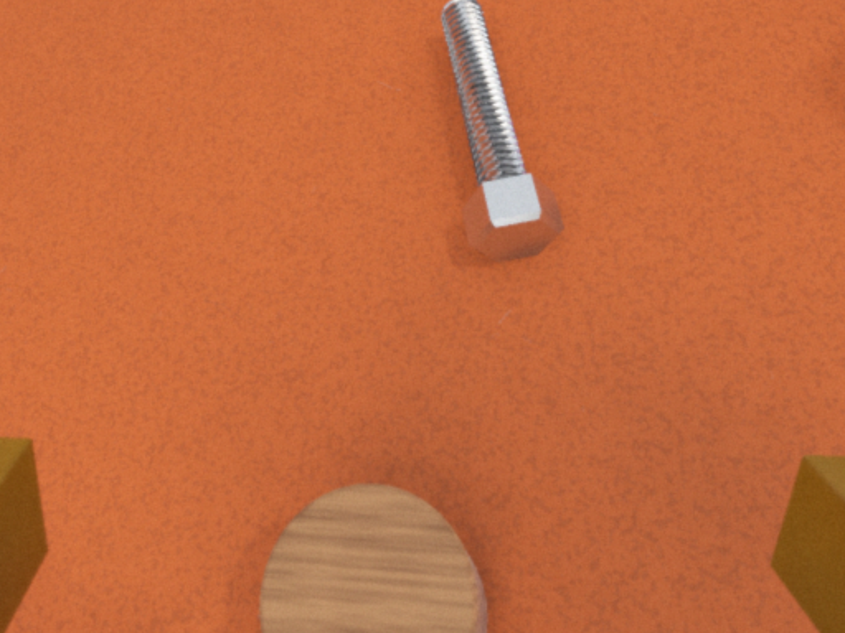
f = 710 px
<question>In the image from the wrist camera, what shift lines the gripper up on the cylinder?
(1) 0.4 cm left; 5.0 cm down
(2) 0.4 cm left; 5.0 cm up</question>
<answer>1</answer>
<question>What lateral offset separates the bolt from the gripper's fingertips?
(1) 3.8 cm right
(2) 3.8 cm left</question>
<answer>1</answer>
<question>How far laterally do the gripper fingers have to travel to be aligned with point (306,137)?
(1) 2.4 cm left
(2) 2.4 cm right</question>
<answer>1</answer>
